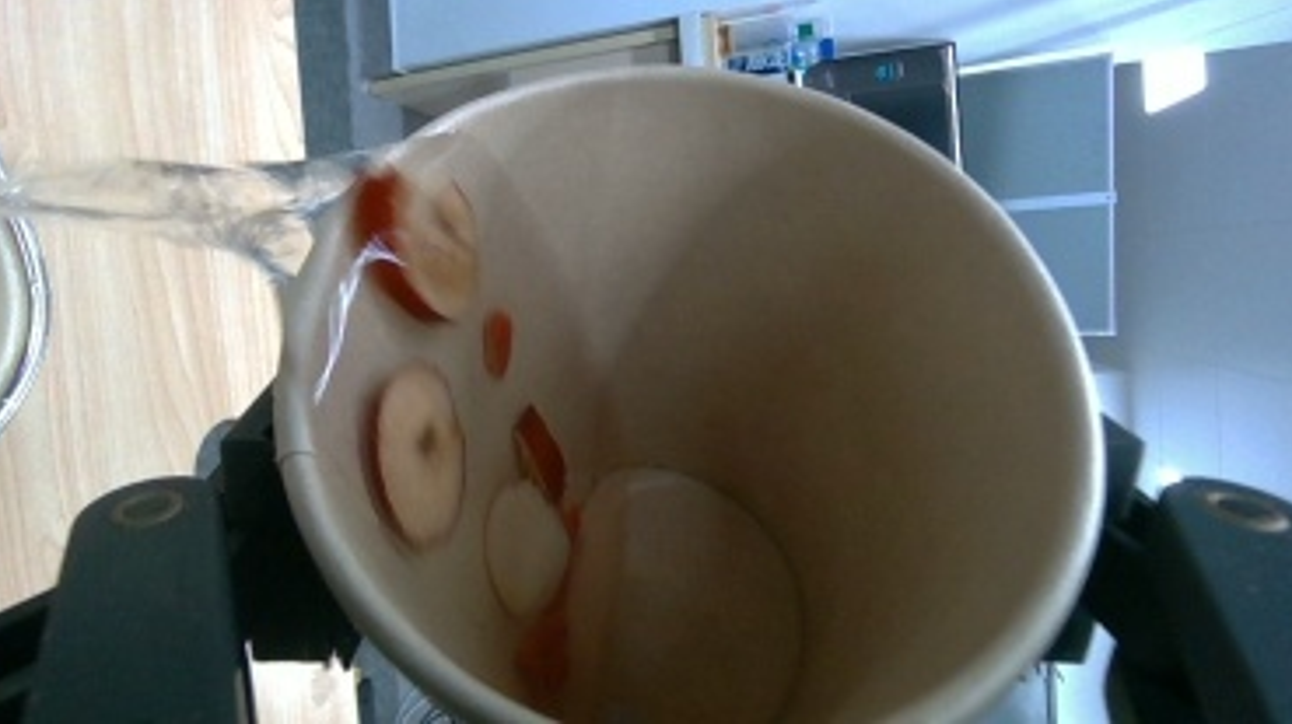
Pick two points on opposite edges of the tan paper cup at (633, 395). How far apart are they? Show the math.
Physical size: about 7.4 cm
Edge pixels: (278, 395), (1090, 395)
Size in pixels = 1090 - 278 = 812 px
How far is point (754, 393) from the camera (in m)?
0.129
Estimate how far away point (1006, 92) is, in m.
2.157
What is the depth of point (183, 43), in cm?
37.9
